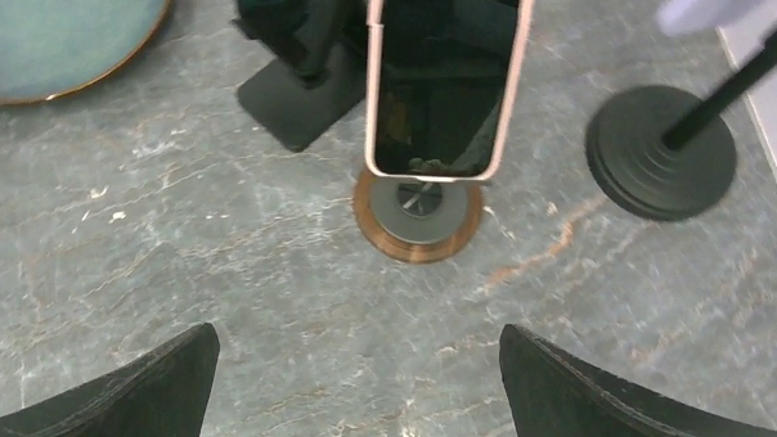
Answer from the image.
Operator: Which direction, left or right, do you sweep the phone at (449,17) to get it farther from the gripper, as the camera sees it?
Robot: right
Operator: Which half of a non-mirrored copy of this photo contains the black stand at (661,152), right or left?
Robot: right
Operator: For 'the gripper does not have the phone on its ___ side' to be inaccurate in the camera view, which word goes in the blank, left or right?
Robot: right
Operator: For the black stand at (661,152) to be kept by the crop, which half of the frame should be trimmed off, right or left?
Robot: left
